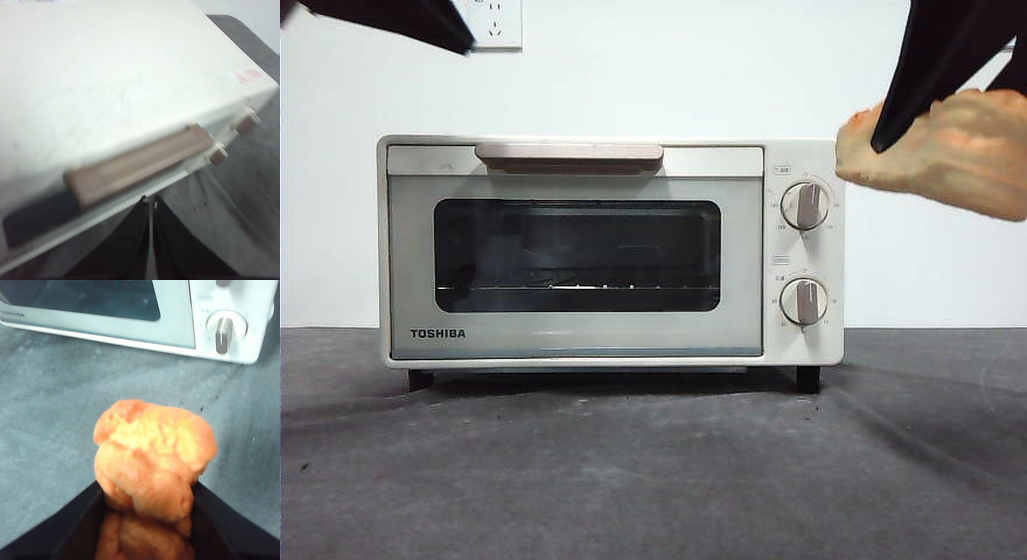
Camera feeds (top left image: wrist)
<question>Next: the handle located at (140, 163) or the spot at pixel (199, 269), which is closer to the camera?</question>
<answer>spot at pixel (199, 269)</answer>
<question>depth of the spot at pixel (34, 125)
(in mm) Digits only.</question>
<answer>180</answer>
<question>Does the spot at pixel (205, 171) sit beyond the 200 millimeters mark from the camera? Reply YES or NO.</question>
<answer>YES</answer>
